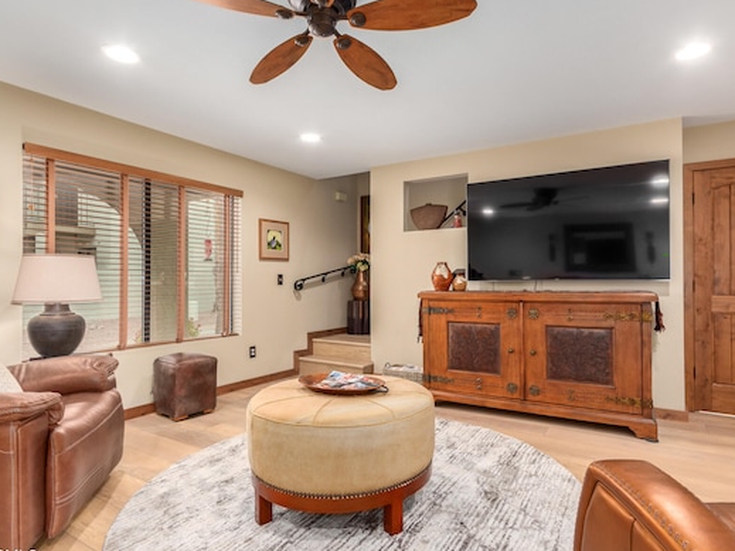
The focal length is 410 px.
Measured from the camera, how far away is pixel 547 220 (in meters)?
3.47

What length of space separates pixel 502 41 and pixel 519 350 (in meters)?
2.20

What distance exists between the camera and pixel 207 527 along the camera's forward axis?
1842 millimetres

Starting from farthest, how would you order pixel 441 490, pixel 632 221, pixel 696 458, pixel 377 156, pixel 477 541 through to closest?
pixel 377 156 → pixel 632 221 → pixel 696 458 → pixel 441 490 → pixel 477 541

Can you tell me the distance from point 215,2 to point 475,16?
3.85 feet

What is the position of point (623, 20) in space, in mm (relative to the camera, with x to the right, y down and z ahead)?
(1247, -1234, 1960)

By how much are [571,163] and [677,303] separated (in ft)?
4.68

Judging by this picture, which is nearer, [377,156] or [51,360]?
[51,360]

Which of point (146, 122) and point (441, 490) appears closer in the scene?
point (441, 490)

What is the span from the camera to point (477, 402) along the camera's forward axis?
3.45 m

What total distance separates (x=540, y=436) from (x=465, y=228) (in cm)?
204

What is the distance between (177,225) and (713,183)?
15.1 ft

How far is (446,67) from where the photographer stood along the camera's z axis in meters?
2.46

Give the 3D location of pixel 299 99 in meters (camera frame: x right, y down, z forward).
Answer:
(-0.46, -1.22, 2.95)

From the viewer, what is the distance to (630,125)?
10.7 ft

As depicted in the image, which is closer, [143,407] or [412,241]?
[143,407]

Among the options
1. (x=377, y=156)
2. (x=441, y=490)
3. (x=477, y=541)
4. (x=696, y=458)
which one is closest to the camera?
(x=477, y=541)

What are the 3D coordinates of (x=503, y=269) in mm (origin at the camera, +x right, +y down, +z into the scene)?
(1241, -48, 3694)

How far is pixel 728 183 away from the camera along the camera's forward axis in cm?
322

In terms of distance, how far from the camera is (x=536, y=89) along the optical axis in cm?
272

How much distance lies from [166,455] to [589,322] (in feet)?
10.0

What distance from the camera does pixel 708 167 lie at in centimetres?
328

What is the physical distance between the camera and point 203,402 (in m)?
3.50
